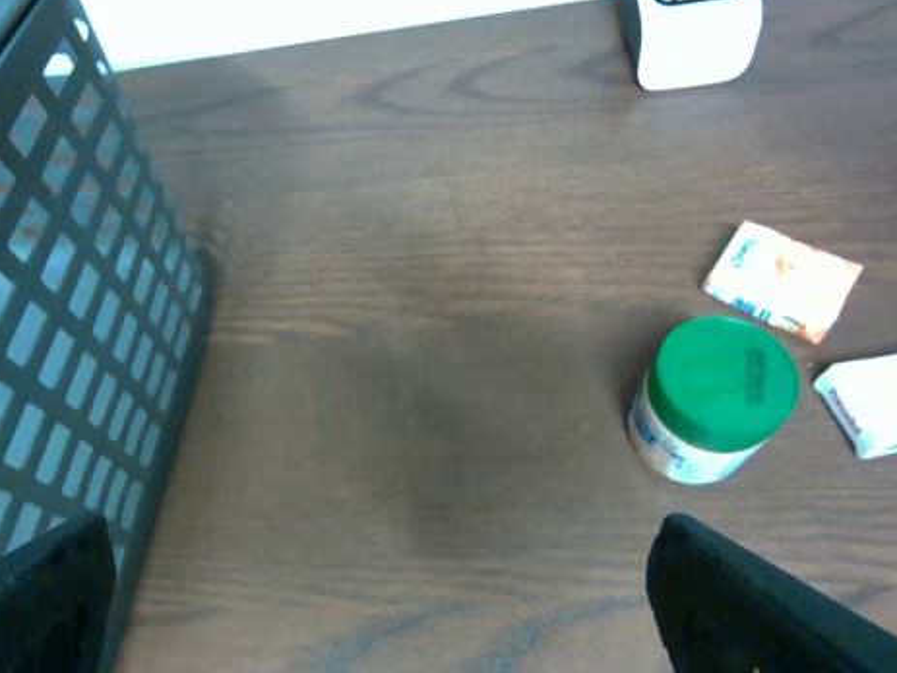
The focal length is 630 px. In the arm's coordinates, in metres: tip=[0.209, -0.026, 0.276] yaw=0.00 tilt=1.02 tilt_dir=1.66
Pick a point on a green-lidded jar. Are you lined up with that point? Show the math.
Green-lidded jar: pixel (713, 404)
Spot straight below the gripper: (452, 665)
Gap right in the picture ≈ 0.136 m
Gap up in the picture ≈ 0.106 m
Picture right, in the arm's axes = (cos(yaw), sin(yaw)) = (cos(0.00), sin(0.00)) = (1.000, 0.000)
Picture up, in the arm's axes = (-sin(yaw), cos(yaw)) = (0.000, 1.000)
Move = gap right × picture right + gap up × picture up = 0.136 × (1.000, 0.000) + 0.106 × (0.000, 1.000) = (0.136, 0.106) m
Target = tip + move = (0.209, -0.026) + (0.136, 0.106) = (0.345, 0.080) m
Distance to move = √(0.136² + 0.106²) = 0.172 m
Lined up (within 0.02 m)? 0.172 ≥ 0.02, so no
